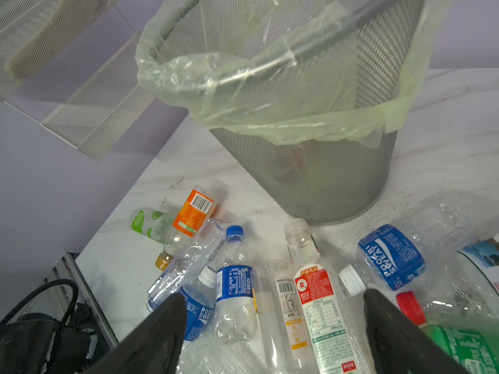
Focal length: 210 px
Estimate the sideways and vertical offset of the green bottle located at (488, 353) from the gripper's line of sight. (in centimeters) Format: JSON Use signs: + is right and down.
Answer:
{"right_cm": 18.4, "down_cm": 11.5}
Is the red label located at (313, 285) positioned less than 10cm from the arm's fingertips? Format: JSON
Answer:
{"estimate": false}
How big is the gap between the gripper tips and the blue Pocari bottle located at (405, 248) (centimeters)? Format: JSON
Answer:
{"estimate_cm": 20.8}
What's the depth to the green bottle located at (488, 353) (centimeters)? Format: JSON
Answer:
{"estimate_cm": 17.9}
